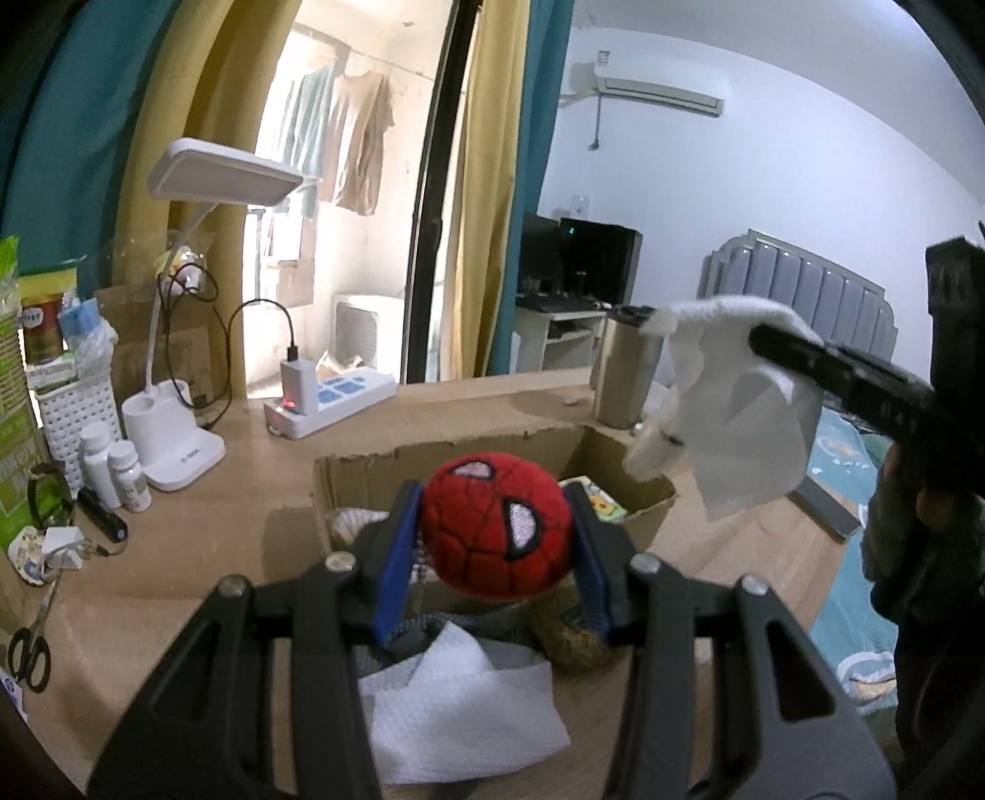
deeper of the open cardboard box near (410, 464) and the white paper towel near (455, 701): open cardboard box
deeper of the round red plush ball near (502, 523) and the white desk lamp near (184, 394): white desk lamp
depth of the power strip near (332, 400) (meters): 0.440
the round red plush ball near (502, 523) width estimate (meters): 0.043
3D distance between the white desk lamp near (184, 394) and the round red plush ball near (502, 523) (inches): 15.5
